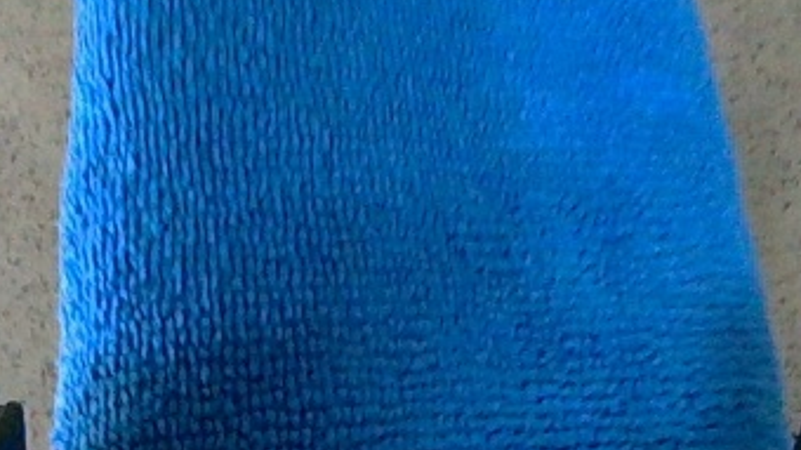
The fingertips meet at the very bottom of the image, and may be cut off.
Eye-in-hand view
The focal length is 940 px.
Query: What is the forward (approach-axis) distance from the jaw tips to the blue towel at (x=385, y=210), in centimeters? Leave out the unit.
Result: 2.9
